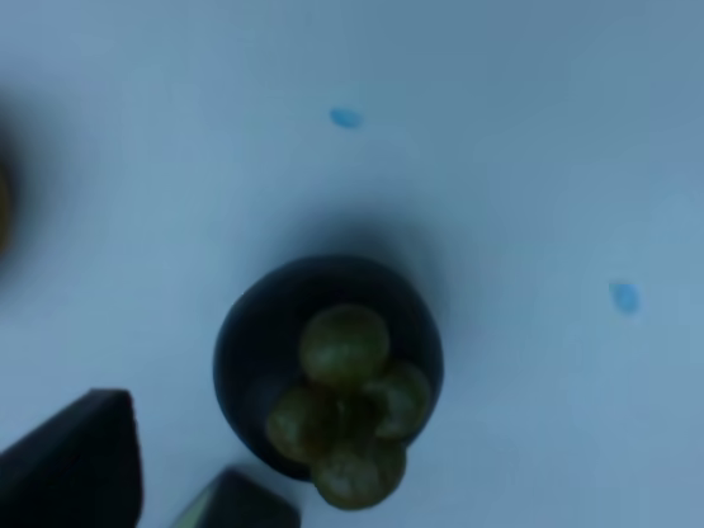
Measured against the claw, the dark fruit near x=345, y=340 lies left.
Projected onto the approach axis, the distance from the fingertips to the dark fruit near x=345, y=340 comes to 6.7cm.
